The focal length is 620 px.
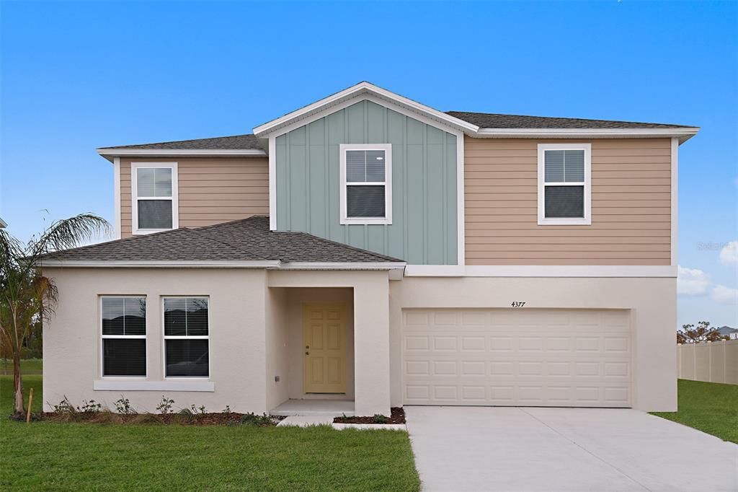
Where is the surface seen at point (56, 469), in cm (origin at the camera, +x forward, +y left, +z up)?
(760, 386, -276)

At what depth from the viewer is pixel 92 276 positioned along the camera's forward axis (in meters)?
11.4

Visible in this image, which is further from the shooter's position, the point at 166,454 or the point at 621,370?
the point at 621,370

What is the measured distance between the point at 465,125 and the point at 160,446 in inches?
337

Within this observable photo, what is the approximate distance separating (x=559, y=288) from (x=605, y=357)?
184 centimetres

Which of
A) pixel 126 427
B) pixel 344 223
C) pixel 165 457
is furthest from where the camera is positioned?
pixel 344 223

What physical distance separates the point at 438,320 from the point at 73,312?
7384mm

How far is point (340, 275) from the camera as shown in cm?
1173

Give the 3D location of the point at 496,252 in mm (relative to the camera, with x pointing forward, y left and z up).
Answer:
(13492, -2805, -134)

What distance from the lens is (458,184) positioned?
13.3 metres

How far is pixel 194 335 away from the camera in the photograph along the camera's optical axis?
11.4 m

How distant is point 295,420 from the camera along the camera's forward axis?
11086mm

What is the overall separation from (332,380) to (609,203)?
23.8 feet

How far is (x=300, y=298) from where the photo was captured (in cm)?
1382

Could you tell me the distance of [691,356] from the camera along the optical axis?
912 inches

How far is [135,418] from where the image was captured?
1073 centimetres

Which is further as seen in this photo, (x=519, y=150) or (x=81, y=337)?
(x=519, y=150)

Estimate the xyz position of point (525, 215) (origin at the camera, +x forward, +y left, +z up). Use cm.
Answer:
(1349, -344, 67)

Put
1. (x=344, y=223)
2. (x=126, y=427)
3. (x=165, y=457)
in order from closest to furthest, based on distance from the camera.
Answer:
(x=165, y=457)
(x=126, y=427)
(x=344, y=223)

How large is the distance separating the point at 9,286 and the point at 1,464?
4.06 meters

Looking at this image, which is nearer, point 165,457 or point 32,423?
point 165,457

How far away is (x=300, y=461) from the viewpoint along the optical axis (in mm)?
7984

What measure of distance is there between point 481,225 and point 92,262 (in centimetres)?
790
